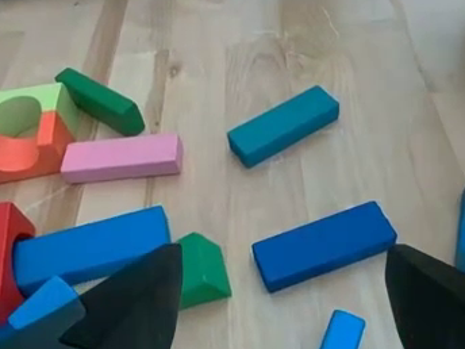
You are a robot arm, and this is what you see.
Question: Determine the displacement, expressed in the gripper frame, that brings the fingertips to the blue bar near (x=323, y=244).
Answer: 1.2 in right, 2.1 in down, 4.1 in forward

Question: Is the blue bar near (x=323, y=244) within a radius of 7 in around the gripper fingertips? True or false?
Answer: true

